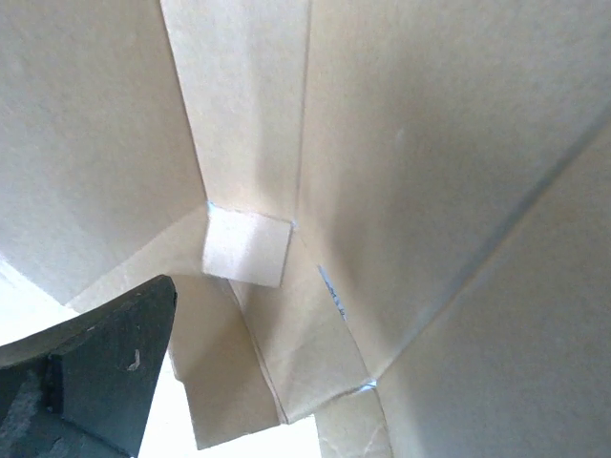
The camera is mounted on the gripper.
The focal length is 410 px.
How far from the camera would you say the spot at pixel (12, 230) is? Tell me briefly. -> Roughly 14.1 cm.
What's the camera's distance to the spot at pixel (8, 70)? Answer in a sentence. -> The spot at pixel (8, 70) sits about 11.0 cm away.
How far from the spot at pixel (12, 230) is the spot at pixel (148, 300)? Answer in a sentence. -> That's roughly 6.4 cm.
the depth at the spot at pixel (90, 317)? Tell me briefly. -> 9.9 cm, roughly.
distance the spot at pixel (90, 317) and the spot at pixel (52, 353)
Answer in a sentence. -> The distance is about 2.4 cm.
how far away is the spot at pixel (52, 353) from the camera in this shot
Tell me briefly. -> Somewhere near 7.5 cm.
Going by depth from the camera, is the spot at pixel (560, 425) the nearer one relative to the spot at pixel (148, 300)? Reply YES or NO. -> YES
What's the camera depth reading for the spot at pixel (512, 418)? Tell me briefly. -> 7.7 cm from the camera.
